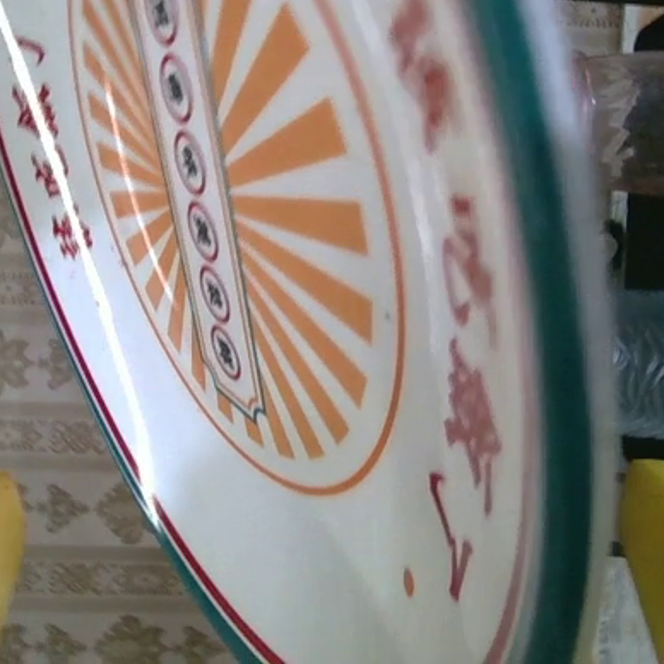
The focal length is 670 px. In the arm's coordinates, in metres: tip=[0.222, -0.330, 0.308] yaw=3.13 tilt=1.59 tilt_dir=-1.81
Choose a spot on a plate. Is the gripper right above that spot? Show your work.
Plate: pixel (269, 65)
Going straight down, the gripper lands at: (388, 503)
Error right in the image ≈ 0.059 m (as if seen from straight overhead; perspective puts the point's pixel left of the landing spot)
Error up in the image ≈ 0.016 m
Image right, in the arm's axes = (cos(yaw), sin(yaw)) = (cos(3.13), sin(3.13)) = (-1.000, 0.012)
Image up, in the arm's axes = (-sin(yaw), cos(yaw)) = (-0.012, -1.000)
Move = error right × image right + error up × image up = 0.059 × (-1.000, 0.012) + 0.016 × (-0.012, -1.000) = (-0.059, -0.015) m
Goal = tip + move = (0.222, -0.330) + (-0.059, -0.015) = (0.163, -0.345) m
Length of the move = √((-0.059)² + (-0.015)²) = 0.061 m
Lined up (within 0.02 m)? 0.061 ≥ 0.02, so no
